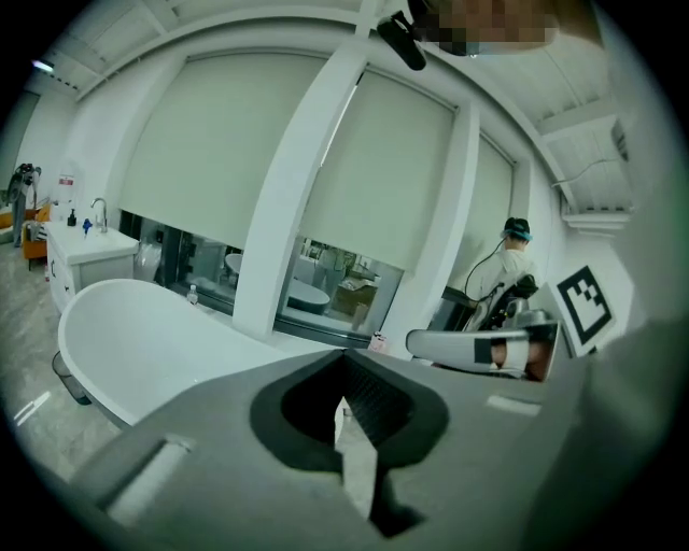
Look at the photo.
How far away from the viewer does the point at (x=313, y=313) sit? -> Roughly 133 cm.
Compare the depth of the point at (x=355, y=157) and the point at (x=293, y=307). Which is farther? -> The point at (x=293, y=307).
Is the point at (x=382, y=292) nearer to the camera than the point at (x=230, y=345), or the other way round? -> The point at (x=230, y=345).
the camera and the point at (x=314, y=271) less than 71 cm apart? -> No.
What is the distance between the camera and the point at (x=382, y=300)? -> Roughly 137 cm.
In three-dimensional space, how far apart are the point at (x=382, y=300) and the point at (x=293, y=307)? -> Roughly 76 cm.
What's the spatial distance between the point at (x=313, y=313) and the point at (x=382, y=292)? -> Roughly 61 cm.
